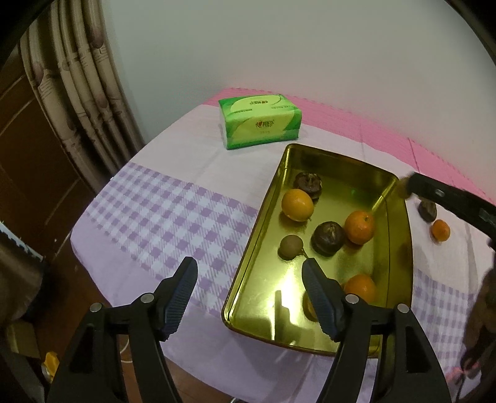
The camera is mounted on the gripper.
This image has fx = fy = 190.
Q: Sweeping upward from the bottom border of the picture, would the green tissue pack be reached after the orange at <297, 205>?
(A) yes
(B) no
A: (A) yes
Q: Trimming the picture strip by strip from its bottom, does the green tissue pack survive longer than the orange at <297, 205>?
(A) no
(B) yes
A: (B) yes
